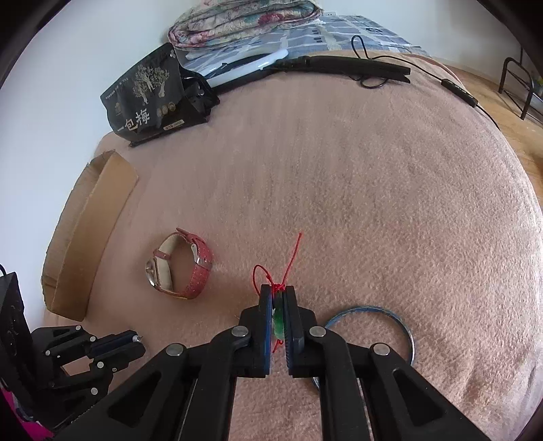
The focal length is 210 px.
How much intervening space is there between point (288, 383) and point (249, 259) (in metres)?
0.10

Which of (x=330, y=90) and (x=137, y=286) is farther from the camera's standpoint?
(x=330, y=90)

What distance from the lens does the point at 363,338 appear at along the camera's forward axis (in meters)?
0.11

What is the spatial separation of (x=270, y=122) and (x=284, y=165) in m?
0.08

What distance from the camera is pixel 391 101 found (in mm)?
190

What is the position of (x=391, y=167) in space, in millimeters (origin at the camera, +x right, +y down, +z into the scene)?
(102, -59, 154)

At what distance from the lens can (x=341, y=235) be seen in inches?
5.67

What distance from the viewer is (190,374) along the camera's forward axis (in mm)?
60

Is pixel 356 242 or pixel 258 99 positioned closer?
pixel 356 242

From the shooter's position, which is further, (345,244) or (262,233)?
(262,233)

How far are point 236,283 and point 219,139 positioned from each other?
18.6 cm

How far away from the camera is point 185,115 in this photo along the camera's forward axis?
26.5 cm

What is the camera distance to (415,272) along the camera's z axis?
0.381 ft

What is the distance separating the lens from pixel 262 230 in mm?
165

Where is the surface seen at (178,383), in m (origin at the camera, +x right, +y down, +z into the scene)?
(-0.031, 0.048, 0.050)

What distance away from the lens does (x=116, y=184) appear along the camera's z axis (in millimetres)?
233

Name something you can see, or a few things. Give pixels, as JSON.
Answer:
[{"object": "red cord", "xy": [291, 257]}, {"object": "black cable", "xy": [459, 93]}, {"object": "green jade pendant", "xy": [279, 321]}]

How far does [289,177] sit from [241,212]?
5.2 cm
